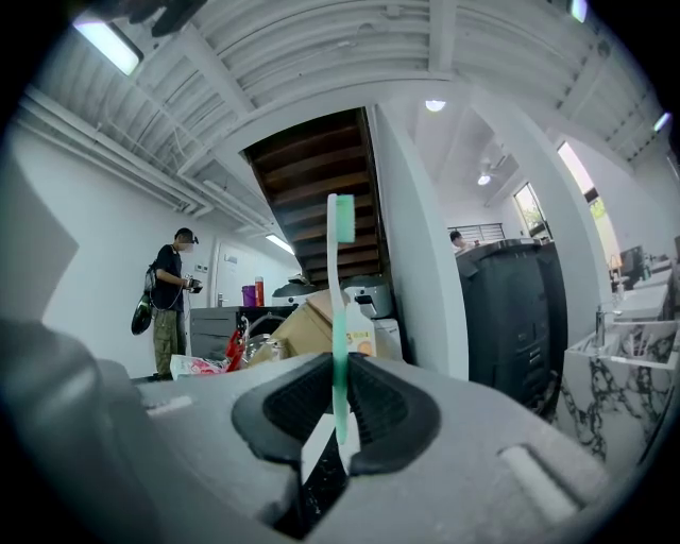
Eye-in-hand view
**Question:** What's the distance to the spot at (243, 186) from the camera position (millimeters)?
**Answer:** 1924 mm.

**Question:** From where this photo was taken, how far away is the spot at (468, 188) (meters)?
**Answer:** 5.628 m.

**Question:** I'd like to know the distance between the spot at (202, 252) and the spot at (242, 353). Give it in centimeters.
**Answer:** 242.2 cm.

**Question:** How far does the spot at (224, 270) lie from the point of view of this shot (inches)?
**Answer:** 96.6 in.

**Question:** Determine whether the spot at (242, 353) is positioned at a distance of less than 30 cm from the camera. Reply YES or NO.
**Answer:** NO.

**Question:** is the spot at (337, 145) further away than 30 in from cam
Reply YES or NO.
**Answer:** YES.

